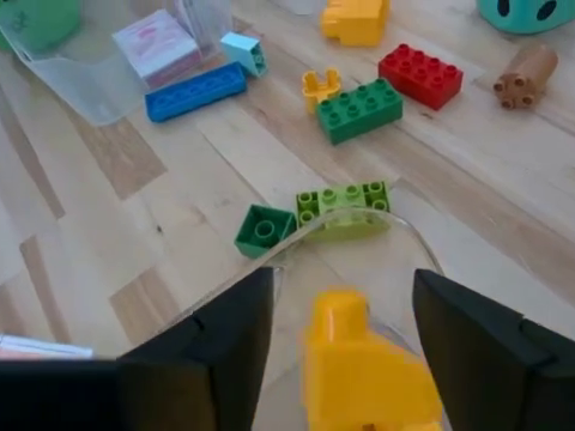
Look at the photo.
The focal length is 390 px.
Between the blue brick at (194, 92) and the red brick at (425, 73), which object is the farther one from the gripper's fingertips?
The blue brick.

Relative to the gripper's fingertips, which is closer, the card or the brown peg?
The brown peg.

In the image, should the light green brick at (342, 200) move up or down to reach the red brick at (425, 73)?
Up.

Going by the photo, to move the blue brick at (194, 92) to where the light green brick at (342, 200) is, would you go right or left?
Right.

